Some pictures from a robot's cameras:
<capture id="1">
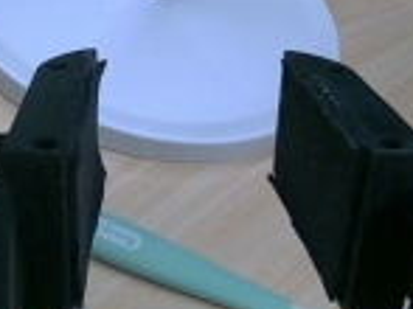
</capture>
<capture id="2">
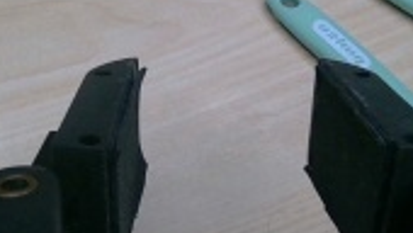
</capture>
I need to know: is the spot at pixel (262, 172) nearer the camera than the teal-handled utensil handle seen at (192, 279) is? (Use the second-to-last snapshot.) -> No
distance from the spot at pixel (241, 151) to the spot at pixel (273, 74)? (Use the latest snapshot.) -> 0.033 meters
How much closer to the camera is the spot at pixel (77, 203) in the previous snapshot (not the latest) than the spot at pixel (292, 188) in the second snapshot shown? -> 0.079 meters
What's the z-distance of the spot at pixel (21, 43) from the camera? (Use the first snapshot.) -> 0.254 meters
